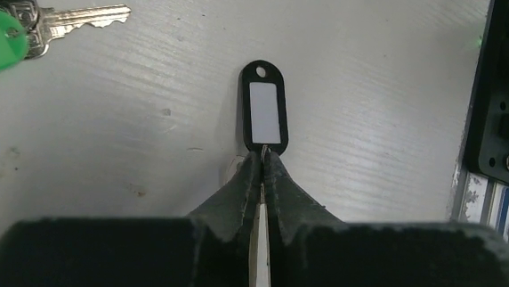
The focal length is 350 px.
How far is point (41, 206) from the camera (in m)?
0.135
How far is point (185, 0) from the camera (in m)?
0.158
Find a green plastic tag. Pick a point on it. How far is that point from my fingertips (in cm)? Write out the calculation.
Where the fingertips would meet: pixel (264, 158), depth ≈ 14.9 cm
Green plastic tag: pixel (4, 45), depth ≈ 12.7 cm
Forward = object depth - fingertip depth = 12.7 - 14.9 = -2.2 cm
Right of the fingertips ≈ -9.6 cm
Down from the fingertips ≈ -4.4 cm
Total distance = √(forward² + right² + down²) = √((-2.2)² + (-9.6)² + (-4.4)²) = 10.8 cm
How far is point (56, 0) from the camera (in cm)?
13.8
